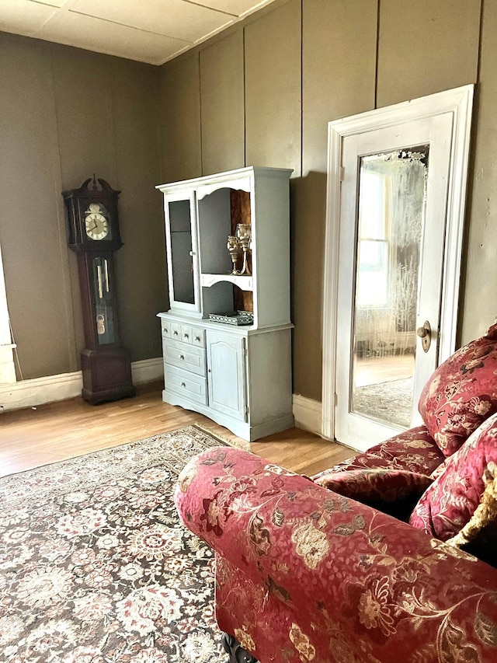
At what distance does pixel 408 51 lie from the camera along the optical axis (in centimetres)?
256

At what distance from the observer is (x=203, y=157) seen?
161 inches

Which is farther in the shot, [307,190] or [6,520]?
[307,190]

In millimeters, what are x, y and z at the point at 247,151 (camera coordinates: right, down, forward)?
(-9, -1333, 3646)

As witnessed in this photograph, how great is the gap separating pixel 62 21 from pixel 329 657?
162 inches

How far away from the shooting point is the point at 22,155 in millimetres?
3879

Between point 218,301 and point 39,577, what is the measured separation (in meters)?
2.28

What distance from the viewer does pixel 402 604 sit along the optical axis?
2.81ft

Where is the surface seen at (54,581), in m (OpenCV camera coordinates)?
(-0.79, 1.02, 2.00)

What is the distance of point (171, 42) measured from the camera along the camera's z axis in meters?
3.91

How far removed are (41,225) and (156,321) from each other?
52.7 inches

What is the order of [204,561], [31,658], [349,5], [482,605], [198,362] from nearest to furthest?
[482,605], [31,658], [204,561], [349,5], [198,362]

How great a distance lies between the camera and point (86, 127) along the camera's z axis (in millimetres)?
4156

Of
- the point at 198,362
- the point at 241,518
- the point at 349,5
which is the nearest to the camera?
the point at 241,518

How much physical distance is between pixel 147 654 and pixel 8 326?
305 centimetres

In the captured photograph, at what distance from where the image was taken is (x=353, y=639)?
96 cm

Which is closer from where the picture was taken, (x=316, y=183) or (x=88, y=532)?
(x=88, y=532)

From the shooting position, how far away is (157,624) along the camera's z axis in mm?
1772

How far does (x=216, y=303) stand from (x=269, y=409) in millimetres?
933

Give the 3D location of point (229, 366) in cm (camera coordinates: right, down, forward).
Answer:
(-13, 24, 343)

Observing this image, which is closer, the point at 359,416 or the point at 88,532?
the point at 88,532

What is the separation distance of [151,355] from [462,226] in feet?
10.4

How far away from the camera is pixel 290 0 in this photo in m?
3.14
